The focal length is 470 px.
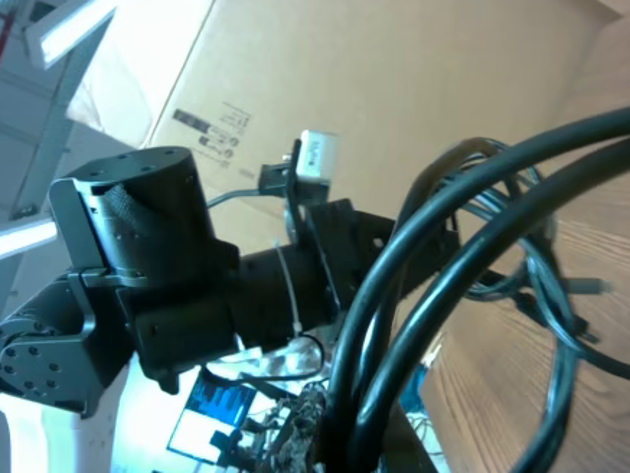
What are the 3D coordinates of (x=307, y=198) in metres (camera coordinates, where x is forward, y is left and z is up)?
(0.310, 0.004, 0.025)

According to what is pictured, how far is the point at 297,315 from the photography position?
10.68 inches

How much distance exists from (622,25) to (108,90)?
938 millimetres

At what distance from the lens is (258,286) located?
0.269 metres

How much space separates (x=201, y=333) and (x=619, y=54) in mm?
832

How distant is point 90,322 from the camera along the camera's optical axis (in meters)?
0.256

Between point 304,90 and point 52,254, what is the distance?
3229 mm

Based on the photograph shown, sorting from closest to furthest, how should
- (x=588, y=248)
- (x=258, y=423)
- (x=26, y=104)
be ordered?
(x=588, y=248)
(x=258, y=423)
(x=26, y=104)

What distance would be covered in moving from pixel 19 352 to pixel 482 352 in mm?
685

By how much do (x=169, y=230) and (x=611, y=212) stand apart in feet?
1.929

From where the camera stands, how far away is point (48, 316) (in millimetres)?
263

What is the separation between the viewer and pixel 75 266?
25.1 centimetres

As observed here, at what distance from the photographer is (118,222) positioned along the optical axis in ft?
0.747

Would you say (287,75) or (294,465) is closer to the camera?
(294,465)

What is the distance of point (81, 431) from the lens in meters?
0.298

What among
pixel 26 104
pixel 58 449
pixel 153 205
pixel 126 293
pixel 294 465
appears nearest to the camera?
pixel 294 465

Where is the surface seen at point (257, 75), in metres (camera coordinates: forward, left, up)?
(0.893, 0.105, 0.302)

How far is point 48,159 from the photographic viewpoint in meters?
3.460

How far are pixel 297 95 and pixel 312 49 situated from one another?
90 mm

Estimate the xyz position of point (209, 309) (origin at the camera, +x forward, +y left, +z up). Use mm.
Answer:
(261, 56, -40)

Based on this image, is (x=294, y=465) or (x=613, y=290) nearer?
(x=294, y=465)

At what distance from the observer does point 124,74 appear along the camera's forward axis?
905 mm

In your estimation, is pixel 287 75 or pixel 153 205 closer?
pixel 153 205
